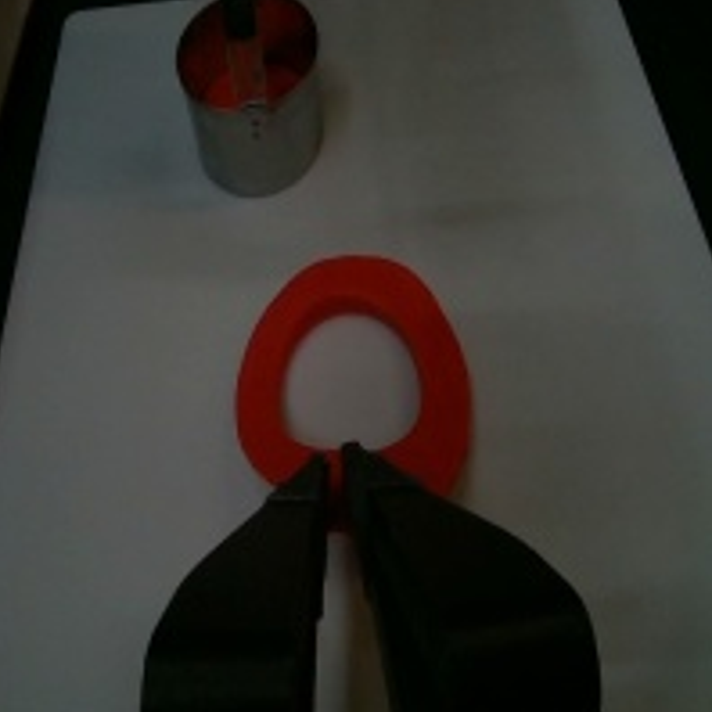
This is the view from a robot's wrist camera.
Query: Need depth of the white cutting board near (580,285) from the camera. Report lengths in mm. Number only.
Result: 183
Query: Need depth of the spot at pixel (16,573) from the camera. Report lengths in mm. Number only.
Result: 150
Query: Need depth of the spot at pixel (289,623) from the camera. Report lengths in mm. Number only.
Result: 74
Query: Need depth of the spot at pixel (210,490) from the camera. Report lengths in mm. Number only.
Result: 158
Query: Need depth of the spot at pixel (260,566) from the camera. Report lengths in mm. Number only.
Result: 87
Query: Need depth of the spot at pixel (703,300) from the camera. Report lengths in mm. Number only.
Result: 181
